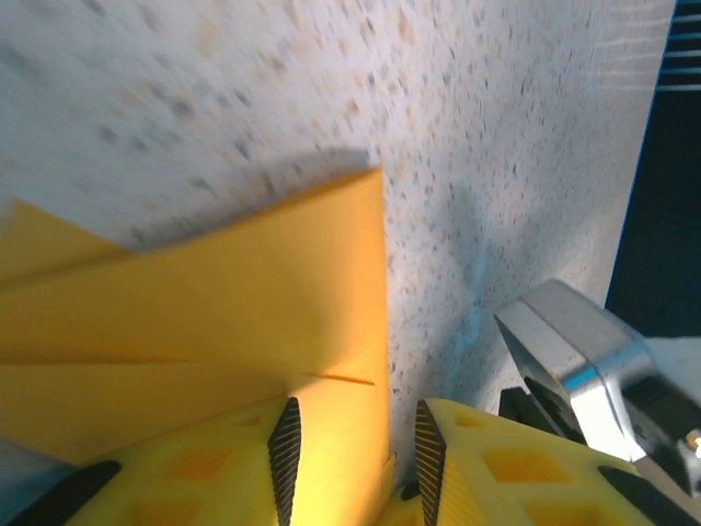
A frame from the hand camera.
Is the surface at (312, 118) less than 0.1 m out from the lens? Yep
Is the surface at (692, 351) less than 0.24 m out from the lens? Yep
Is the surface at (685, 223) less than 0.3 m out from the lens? Nope
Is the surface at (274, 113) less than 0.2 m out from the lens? Yep
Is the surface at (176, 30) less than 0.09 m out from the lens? Yep
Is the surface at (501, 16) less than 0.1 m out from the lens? Nope
